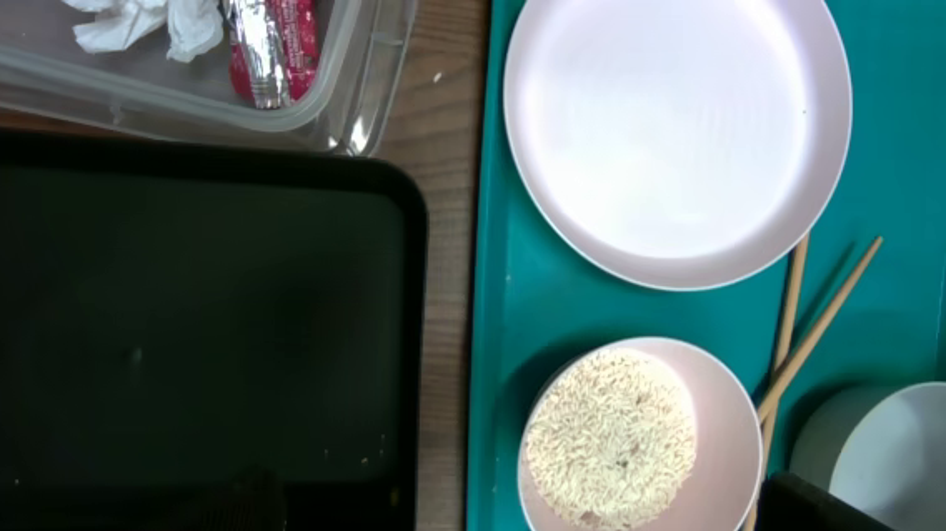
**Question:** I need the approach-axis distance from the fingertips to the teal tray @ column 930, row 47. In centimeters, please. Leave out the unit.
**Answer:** 28.0

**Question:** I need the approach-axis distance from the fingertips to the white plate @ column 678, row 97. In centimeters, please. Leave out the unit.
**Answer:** 23.2

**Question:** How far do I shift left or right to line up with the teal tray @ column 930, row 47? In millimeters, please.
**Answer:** right 241

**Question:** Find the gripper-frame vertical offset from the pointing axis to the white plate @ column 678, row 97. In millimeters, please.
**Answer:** up 43

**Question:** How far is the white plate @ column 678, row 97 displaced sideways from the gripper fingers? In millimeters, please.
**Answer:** right 82

